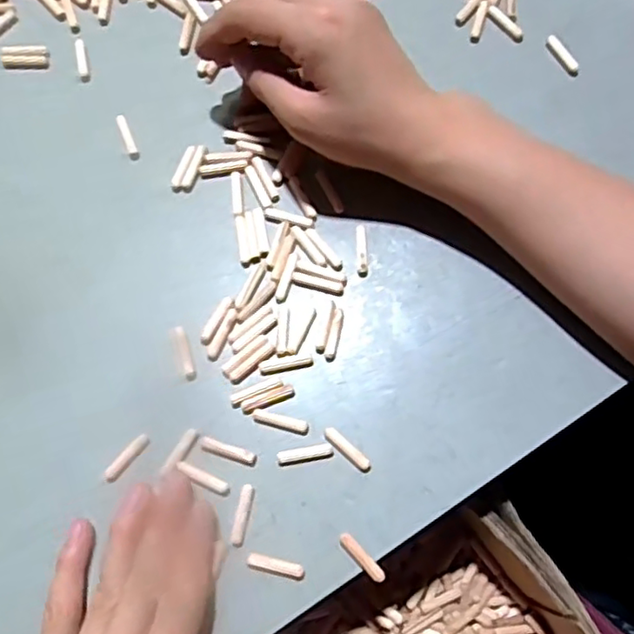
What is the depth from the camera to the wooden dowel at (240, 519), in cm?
32.3
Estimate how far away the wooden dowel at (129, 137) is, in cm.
39.4
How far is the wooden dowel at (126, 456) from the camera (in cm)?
33.5
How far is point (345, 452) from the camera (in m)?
0.329
